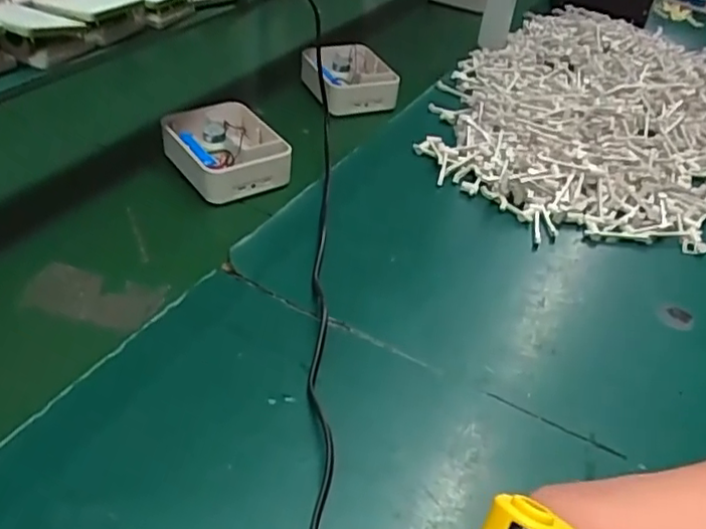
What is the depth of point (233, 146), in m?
0.673
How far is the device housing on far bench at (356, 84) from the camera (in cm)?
86.0
